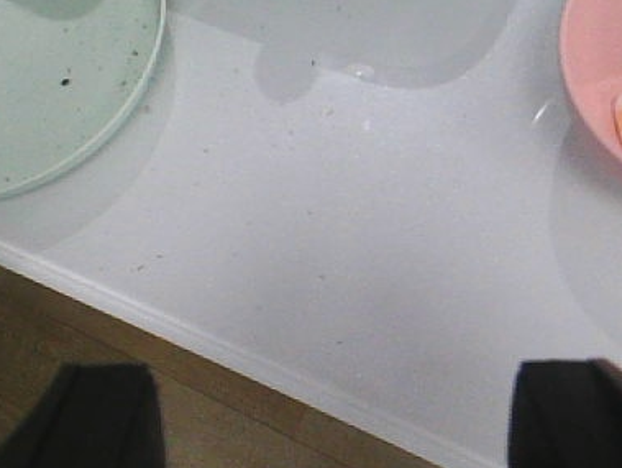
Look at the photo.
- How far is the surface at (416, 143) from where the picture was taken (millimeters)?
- roughly 364 mm
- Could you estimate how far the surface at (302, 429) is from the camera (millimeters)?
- roughly 1089 mm
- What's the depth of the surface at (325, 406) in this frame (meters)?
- roughly 0.329 m
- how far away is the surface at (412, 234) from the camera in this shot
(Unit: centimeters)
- roughly 35.0 cm
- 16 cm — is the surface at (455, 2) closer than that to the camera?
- no
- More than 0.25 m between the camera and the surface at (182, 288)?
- yes
